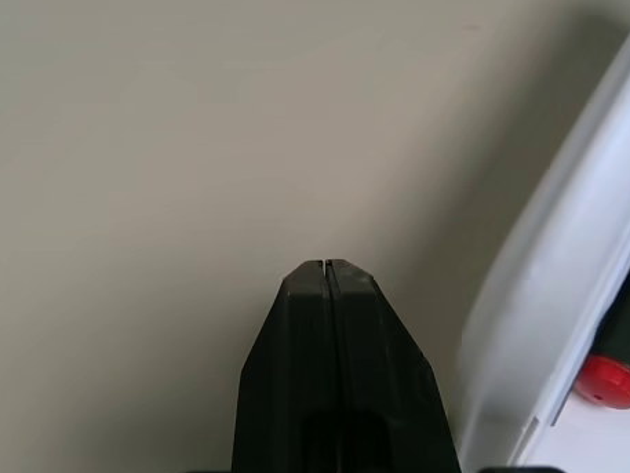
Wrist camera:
The surface at (x=247, y=268) is it farther from camera than the surface at (x=327, y=108)? Answer in JSON.
=> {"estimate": false}
How far off is the surface at (x=146, y=282) from whoever took this picture (centimeters)? Answer in JSON.
=> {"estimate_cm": 16.0}
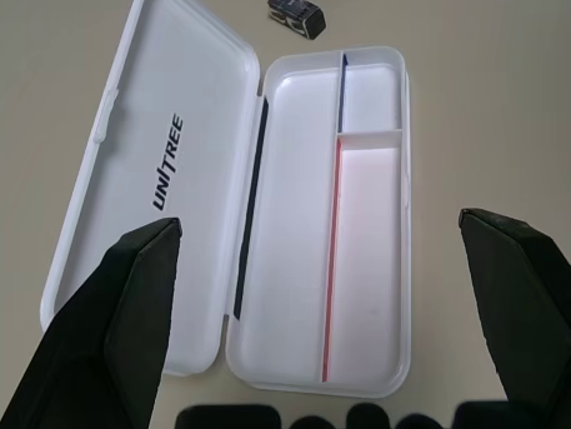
The surface at (x=509, y=299) is it farther from camera than the surface at (x=210, y=55)? Answer in JSON.
=> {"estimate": false}
How far off is the surface at (x=264, y=244) from whoever took this picture (centimeters)? Answer in JSON.
=> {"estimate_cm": 26.6}
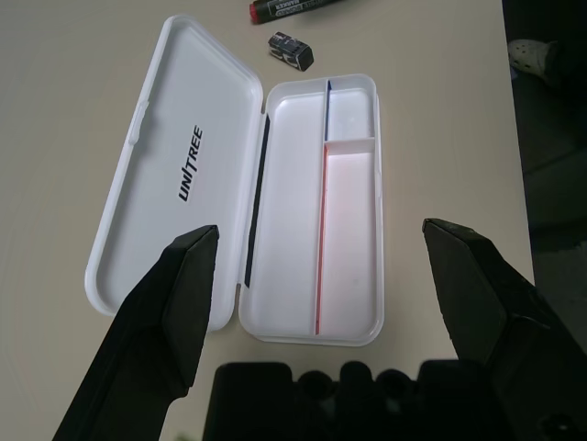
The surface at (x=399, y=345) is it farther from camera than the surface at (x=160, y=346)? Answer in JSON.
=> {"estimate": true}
How far off is the surface at (x=358, y=408) from whoever took this picture (centimeters)? Answer in JSON.
=> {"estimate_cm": 5.8}
